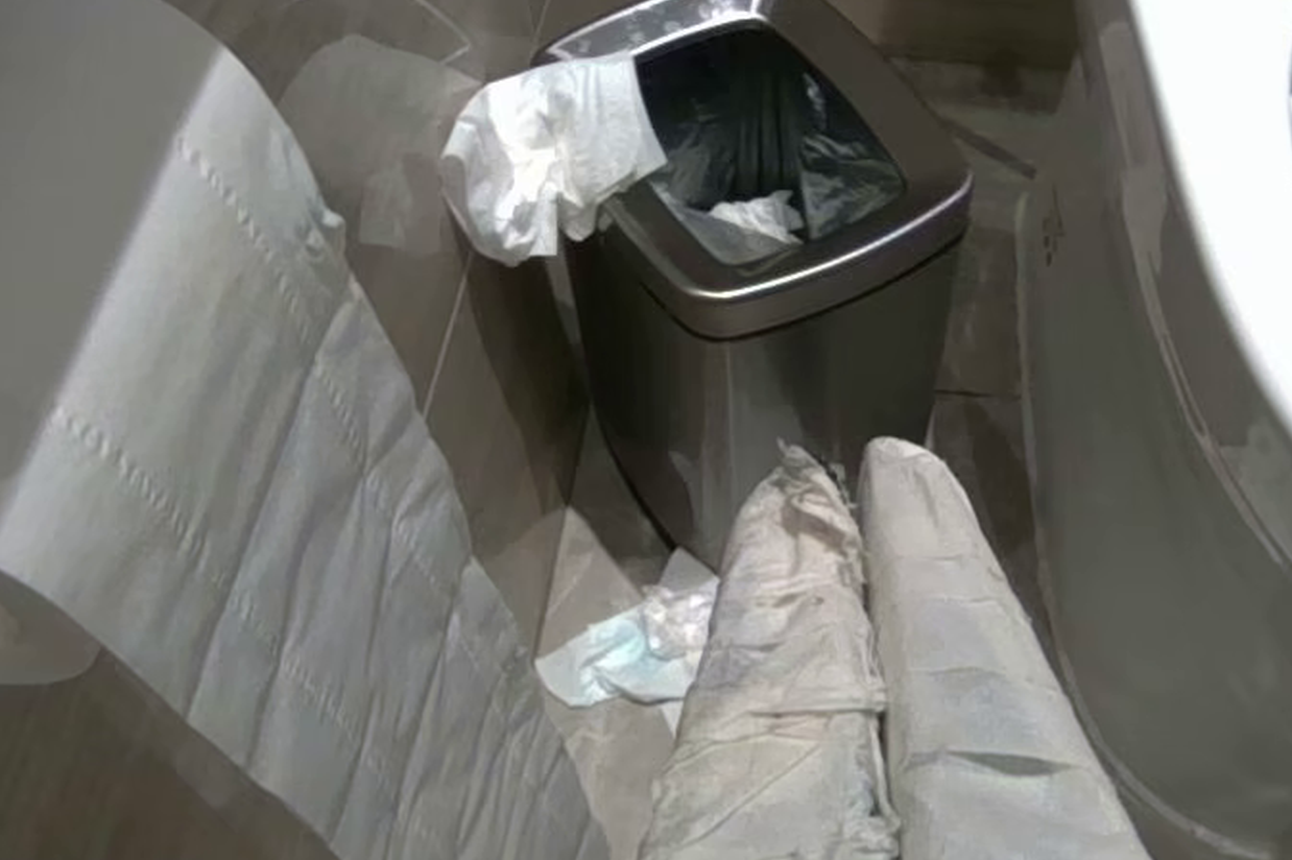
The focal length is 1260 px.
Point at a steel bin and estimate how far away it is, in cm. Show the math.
Position in the image: (757, 331)
Edge pixels: (572, 293), (969, 219)
Apparent span = sqrt((969 - 572)^2 + (293 - 219)^2) = 404 px
True span ≈ 21.8 cm
Distance = focal length * true span / apparent span = 1260 * 21.8 / 404 = 68.0 cm
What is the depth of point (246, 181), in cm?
21.9
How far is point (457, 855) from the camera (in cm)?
38.2
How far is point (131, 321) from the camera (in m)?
0.192
